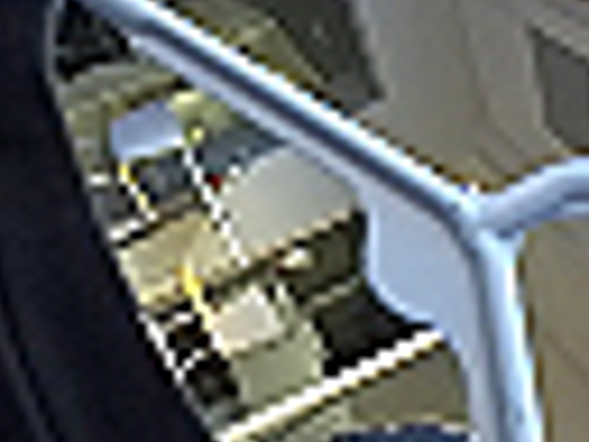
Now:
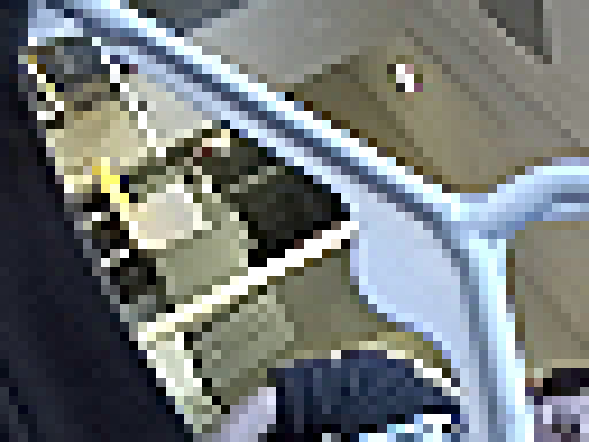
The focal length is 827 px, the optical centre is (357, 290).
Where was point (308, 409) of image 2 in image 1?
out of view
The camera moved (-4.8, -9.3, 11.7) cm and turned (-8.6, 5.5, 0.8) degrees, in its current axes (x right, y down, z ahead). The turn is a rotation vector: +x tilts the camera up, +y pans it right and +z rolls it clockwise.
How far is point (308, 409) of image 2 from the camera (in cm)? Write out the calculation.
In image 1: out of view, so can't triangulate
Depth ≈ 135.9 cm
